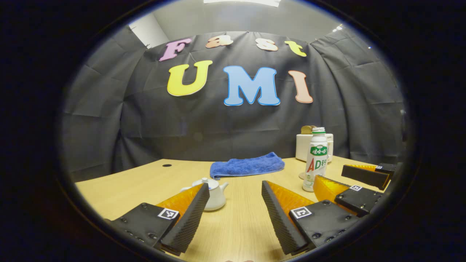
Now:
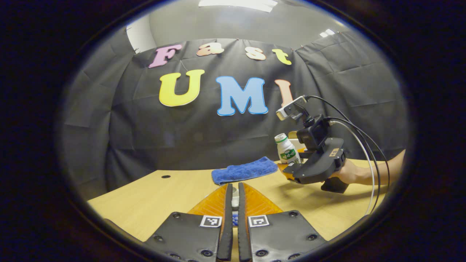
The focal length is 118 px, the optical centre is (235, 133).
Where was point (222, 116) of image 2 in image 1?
[229, 106]
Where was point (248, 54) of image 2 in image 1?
[258, 44]
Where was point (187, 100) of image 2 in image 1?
[193, 90]
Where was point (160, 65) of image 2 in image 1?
[170, 58]
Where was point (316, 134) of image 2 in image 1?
moved
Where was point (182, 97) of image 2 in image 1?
[189, 87]
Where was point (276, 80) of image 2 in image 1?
[290, 71]
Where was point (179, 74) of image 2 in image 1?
[187, 65]
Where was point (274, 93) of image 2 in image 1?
[287, 84]
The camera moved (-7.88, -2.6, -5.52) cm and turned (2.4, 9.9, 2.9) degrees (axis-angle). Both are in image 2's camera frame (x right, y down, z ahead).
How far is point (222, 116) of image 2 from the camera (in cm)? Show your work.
Match in image 1: (229, 106)
Lens distortion: small
With the camera's turn undone = (229, 106) rotated by (-2.4, -9.9, -2.9) degrees = (207, 111)
Parallax in x = 207 − 222 = -15 px
Pixels from centre = 207 − 235 = -28 px
Depth = (focal length × move right − pixels from centre × move ahead) / parallax = (118 × (-7.88) − (-28) × (-5.52)) / (-15) = (-929.84 − 154.56) / (-15) = -1084.4 / (-15) = 72.3 cm
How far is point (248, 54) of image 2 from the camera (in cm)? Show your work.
Match in image 1: (258, 44)
Lens distortion: too large to triangulate
Depth by eye ≈ 79.1 cm
